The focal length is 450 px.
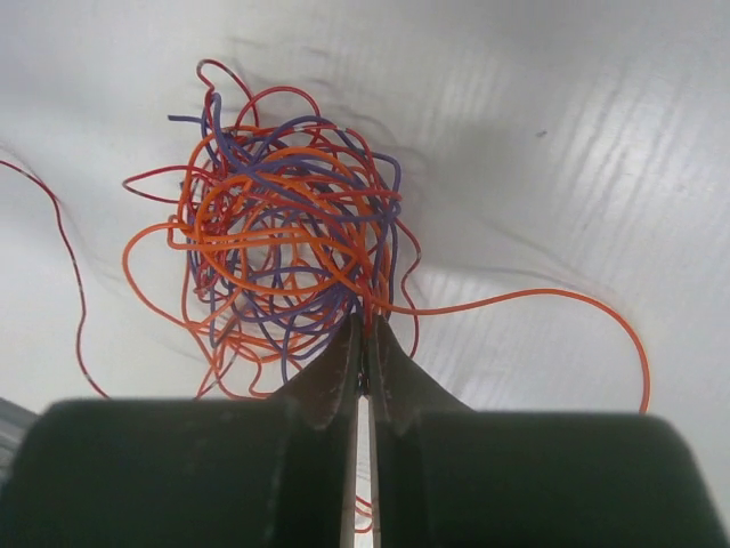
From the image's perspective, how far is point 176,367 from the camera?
257mm

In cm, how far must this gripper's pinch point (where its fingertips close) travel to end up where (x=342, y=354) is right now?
4.4

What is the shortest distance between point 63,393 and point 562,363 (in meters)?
0.311

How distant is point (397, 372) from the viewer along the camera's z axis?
0.308ft

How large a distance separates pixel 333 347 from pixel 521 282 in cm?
10.6

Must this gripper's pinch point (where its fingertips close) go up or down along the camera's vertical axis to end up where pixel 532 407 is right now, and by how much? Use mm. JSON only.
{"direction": "down", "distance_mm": 44}

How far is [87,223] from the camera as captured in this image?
0.234 meters

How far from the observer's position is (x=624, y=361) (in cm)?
18.8

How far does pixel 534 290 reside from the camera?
0.609 feet

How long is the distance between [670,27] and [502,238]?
0.086 metres

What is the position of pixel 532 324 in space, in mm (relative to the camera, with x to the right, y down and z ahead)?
(71, 21, 192)

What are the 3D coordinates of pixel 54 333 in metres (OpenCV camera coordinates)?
(-0.197, 0.037, 0.274)

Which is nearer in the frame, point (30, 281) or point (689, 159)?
point (689, 159)

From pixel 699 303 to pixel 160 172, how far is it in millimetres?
238

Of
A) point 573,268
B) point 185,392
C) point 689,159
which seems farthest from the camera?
point 185,392

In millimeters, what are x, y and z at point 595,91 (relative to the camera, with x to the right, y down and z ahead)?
(79, -63, 153)

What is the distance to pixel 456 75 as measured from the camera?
16.3cm

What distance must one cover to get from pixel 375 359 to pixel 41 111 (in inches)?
8.74

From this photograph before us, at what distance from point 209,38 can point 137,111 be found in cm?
5.1

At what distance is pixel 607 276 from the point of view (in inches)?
6.95

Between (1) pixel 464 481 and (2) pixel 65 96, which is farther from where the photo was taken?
(2) pixel 65 96

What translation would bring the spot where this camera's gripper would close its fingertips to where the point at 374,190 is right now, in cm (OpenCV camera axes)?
(0.4, -4.9, 1.5)

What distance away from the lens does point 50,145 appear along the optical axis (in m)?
0.222

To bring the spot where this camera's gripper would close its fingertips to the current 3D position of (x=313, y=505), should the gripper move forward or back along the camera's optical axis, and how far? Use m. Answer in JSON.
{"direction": "back", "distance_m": 0.104}

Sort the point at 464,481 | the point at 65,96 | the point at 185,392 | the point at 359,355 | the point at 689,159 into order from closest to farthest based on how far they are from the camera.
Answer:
the point at 464,481
the point at 359,355
the point at 689,159
the point at 65,96
the point at 185,392

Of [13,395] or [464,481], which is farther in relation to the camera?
[13,395]

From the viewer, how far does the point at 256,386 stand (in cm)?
24.3
